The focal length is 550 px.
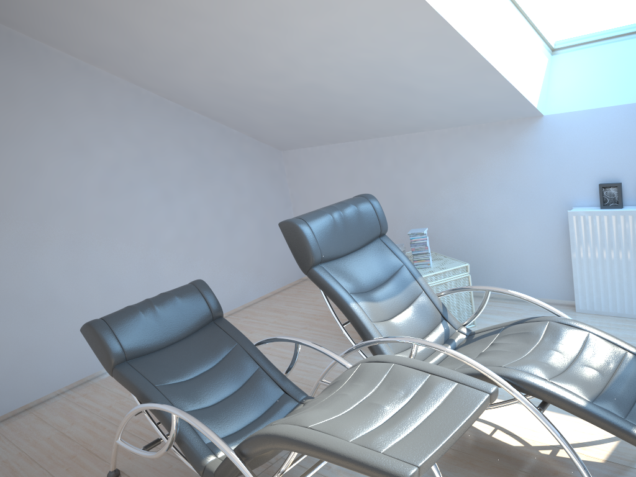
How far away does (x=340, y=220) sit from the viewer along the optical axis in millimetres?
3234

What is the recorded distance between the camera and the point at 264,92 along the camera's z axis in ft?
14.9

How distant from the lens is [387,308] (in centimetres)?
314

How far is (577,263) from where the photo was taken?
4.10 metres

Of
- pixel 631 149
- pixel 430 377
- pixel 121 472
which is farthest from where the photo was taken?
pixel 631 149

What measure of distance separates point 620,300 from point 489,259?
3.50ft

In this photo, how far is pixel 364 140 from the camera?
5.29 m

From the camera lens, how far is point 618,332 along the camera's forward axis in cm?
378

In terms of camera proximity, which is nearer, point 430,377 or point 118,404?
point 430,377

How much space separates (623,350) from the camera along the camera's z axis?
2612mm

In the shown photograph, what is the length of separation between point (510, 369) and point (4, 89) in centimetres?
397

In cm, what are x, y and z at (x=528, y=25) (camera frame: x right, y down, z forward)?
(149, -150, 388)

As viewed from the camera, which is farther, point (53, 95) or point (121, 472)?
point (53, 95)

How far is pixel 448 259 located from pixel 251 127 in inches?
93.4

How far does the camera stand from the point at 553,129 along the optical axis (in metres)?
4.08

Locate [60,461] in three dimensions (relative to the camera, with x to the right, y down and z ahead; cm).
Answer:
(-159, 138, 341)

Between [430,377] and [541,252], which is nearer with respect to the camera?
[430,377]

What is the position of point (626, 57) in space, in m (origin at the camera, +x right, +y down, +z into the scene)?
(2.13, -1.25, 3.80)

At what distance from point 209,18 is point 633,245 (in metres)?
3.23

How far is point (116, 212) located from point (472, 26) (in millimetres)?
3197

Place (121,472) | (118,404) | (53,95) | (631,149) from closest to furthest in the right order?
(121,472)
(631,149)
(118,404)
(53,95)

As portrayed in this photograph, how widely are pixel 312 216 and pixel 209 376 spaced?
1031mm

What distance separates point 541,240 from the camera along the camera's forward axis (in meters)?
4.37
